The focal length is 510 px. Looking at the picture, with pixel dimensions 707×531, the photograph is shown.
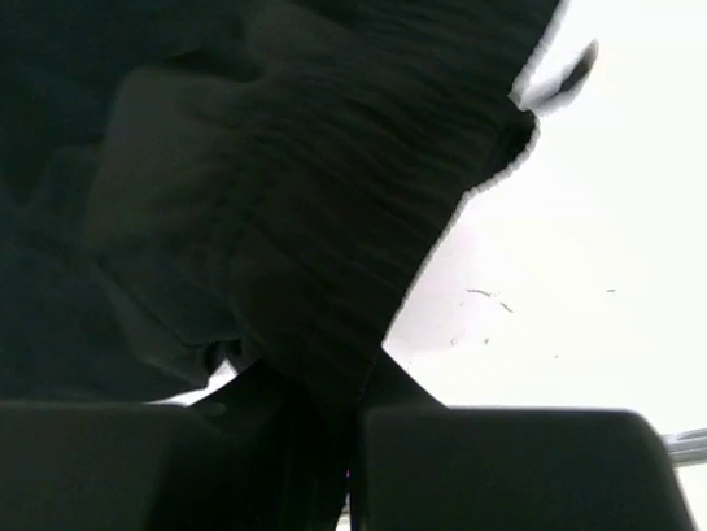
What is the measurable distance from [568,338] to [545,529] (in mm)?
335

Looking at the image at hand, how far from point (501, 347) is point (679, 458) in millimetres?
194

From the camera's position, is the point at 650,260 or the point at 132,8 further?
the point at 650,260

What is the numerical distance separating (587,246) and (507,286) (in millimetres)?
53

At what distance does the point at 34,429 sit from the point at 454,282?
289 mm

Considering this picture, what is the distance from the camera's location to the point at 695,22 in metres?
0.26

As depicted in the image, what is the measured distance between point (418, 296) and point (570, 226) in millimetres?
100

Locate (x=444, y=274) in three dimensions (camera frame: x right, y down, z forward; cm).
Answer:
(5.5, 0.5, 30.7)

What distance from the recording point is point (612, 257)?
312 millimetres

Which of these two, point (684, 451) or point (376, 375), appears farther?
point (684, 451)

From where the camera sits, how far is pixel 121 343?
30.3 cm

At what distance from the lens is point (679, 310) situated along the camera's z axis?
1.094ft

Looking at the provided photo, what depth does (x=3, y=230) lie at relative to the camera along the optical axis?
29.2 centimetres

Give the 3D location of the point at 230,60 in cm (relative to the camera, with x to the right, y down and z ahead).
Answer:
(-5.8, -9.6, 23.7)

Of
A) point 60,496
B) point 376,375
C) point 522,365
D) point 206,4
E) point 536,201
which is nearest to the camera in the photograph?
point 60,496

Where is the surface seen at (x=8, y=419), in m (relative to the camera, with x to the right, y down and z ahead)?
(-0.023, 0.010, 0.033)

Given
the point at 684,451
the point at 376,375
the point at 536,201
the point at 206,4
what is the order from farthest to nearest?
the point at 684,451
the point at 536,201
the point at 206,4
the point at 376,375

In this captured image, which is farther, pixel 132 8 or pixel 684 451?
pixel 684 451

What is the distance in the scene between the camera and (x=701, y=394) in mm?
366

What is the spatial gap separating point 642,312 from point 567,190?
0.11 metres

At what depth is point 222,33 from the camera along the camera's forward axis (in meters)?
0.24

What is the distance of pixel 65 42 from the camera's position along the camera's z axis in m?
0.26

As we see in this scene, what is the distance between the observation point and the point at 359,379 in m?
0.09
